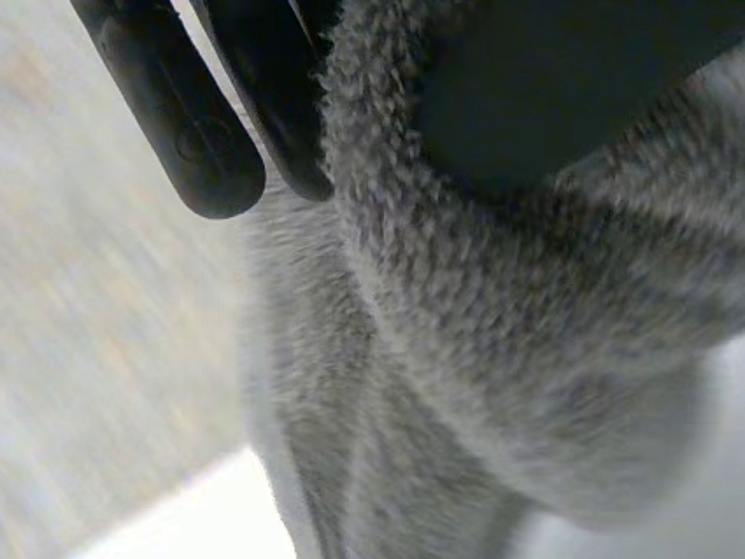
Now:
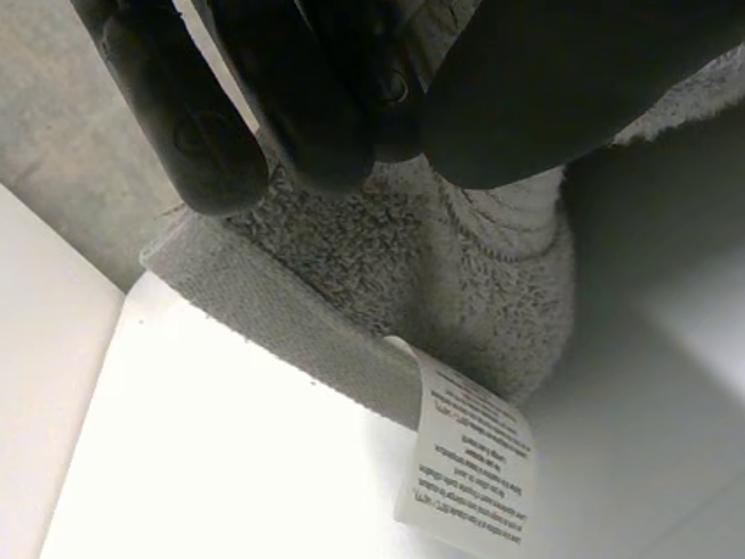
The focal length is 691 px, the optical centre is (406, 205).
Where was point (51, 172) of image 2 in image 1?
out of view
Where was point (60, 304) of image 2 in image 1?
out of view
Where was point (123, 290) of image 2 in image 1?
out of view
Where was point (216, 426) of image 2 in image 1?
out of view
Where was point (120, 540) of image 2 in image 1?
out of view
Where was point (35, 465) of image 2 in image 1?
out of view
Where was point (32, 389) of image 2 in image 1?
out of view
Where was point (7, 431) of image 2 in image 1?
out of view
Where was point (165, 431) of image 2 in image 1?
out of view
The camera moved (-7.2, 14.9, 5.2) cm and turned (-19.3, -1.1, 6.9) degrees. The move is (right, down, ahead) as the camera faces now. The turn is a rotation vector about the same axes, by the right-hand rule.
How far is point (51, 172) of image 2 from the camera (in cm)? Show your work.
In image 1: out of view, so can't triangulate
Estimated depth ≈ 61.9 cm
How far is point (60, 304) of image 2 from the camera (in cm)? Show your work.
In image 1: out of view, so can't triangulate
Estimated depth ≈ 54.8 cm
